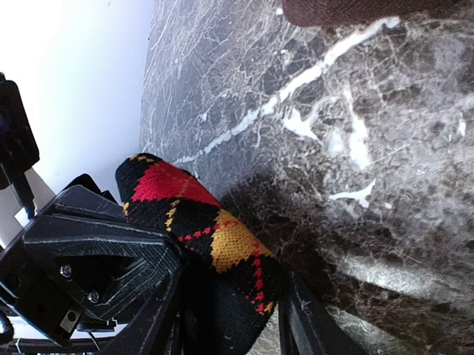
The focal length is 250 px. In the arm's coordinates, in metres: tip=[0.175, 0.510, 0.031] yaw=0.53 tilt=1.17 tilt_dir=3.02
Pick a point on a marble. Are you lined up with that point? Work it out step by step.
Marble: pixel (329, 136)
Where the gripper would land if lowered straight down: (230, 304)
Gap right in the image ≈ 0.037 m
Gap up in the image ≈ 0.062 m
Image right, in the arm's axes = (cos(yaw), sin(yaw)) = (cos(0.53), sin(0.53)) = (0.863, 0.506)
Image up, in the arm's axes = (-sin(yaw), cos(yaw)) = (-0.506, 0.863)
Move = gap right × image right + gap up × image up = 0.037 × (0.863, 0.506) + 0.062 × (-0.506, 0.863) = (0.001, 0.072) m
New position = tip + move = (0.175, 0.510) + (0.001, 0.072) = (0.176, 0.582) m
Distance to move = √(0.001² + 0.072²) = 0.072 m
Lined up (within 0.02 m)? 0.072 ≥ 0.02, so no
